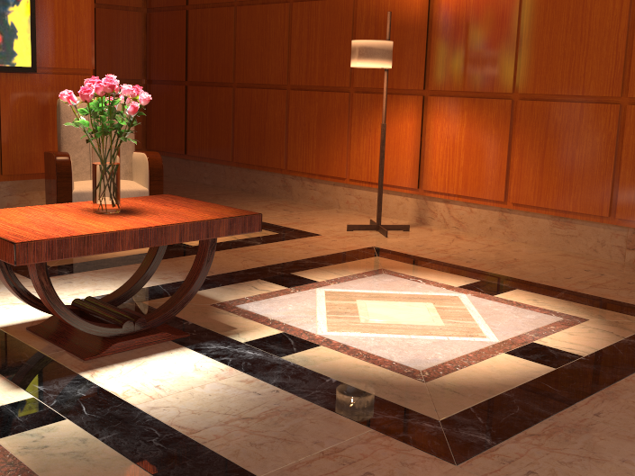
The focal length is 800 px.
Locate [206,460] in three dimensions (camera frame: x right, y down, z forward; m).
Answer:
(-0.33, 0.66, 2.40)

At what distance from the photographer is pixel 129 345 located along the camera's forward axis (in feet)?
10.8

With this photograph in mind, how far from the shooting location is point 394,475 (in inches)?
93.0

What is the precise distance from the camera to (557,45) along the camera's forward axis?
5.55m

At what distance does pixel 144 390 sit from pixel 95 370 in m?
0.29

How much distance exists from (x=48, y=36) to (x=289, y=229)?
2336 millimetres

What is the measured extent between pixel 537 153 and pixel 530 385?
2.98 metres

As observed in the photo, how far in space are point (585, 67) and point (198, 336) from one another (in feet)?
11.2

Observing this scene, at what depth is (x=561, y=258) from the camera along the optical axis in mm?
5471

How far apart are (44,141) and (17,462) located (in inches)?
163

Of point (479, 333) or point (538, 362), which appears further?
point (479, 333)

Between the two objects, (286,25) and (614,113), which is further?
(286,25)

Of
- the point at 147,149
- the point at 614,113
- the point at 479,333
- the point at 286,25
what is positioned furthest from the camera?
the point at 147,149

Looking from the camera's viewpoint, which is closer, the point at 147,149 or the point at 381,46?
the point at 381,46

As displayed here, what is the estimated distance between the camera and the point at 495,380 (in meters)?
3.16

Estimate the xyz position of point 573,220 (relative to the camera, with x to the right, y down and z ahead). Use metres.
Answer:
(1.79, -0.13, 5.68)

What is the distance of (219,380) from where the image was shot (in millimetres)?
3030

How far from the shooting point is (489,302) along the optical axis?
4.29 metres

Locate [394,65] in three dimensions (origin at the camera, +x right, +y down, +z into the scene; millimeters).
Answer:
(629, -1424, 6560)

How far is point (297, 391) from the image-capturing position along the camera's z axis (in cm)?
295

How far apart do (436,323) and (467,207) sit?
101 inches

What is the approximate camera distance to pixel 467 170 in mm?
6184

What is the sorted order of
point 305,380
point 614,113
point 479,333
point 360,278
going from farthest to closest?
point 614,113 > point 360,278 > point 479,333 > point 305,380
